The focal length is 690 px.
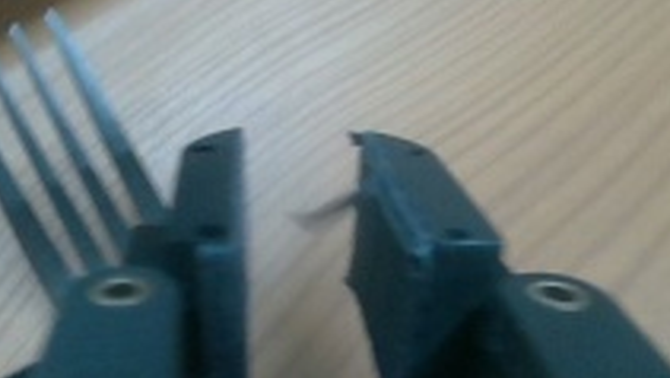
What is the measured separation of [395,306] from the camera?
0.280 ft

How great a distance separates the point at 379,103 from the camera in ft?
0.445

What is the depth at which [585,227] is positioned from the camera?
14.2 cm

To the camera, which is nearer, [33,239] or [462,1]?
[33,239]

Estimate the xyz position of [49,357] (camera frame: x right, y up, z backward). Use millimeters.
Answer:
(-27, -16, -63)

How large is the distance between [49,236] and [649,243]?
0.116 meters

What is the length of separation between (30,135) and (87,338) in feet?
0.193

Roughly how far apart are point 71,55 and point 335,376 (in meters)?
0.072

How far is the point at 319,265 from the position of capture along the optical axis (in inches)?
4.84

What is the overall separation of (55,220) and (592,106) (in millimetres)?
109

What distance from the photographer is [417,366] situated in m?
0.084

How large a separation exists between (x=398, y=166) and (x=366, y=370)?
0.042 meters

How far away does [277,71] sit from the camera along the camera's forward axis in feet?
0.430

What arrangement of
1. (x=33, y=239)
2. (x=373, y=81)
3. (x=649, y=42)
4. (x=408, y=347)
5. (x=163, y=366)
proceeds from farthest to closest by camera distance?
(x=649, y=42) → (x=373, y=81) → (x=33, y=239) → (x=408, y=347) → (x=163, y=366)

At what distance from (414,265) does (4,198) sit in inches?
2.76

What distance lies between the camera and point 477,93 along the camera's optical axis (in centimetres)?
14.3

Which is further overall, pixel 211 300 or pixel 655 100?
pixel 655 100

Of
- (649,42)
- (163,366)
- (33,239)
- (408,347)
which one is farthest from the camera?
(649,42)

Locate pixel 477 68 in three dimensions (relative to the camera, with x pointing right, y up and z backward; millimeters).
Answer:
(28, 24, -145)

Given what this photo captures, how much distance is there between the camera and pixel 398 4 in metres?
0.143

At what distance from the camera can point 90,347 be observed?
0.064 metres

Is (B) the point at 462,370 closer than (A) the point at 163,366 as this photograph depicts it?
No

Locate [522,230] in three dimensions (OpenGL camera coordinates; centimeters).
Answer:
(3.6, -0.8, -13.8)
